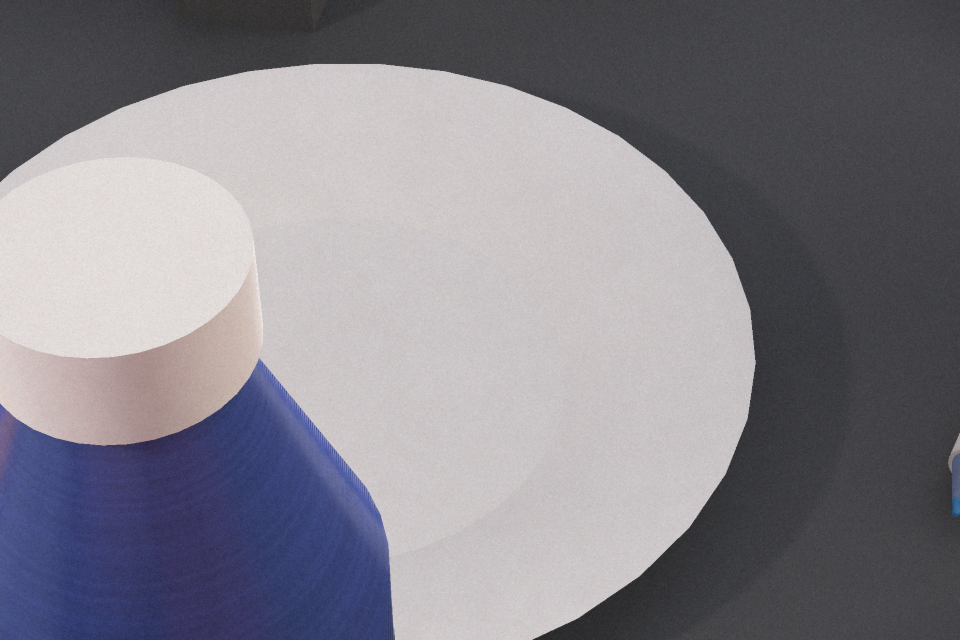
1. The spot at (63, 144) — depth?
0.488 meters
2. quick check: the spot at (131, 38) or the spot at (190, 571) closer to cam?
The spot at (190, 571)
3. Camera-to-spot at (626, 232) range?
0.473 meters
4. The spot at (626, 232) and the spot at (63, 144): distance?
0.121 meters
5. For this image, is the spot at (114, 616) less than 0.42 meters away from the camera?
Yes
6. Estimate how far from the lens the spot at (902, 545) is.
0.431 meters
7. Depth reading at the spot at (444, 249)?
0.482 meters
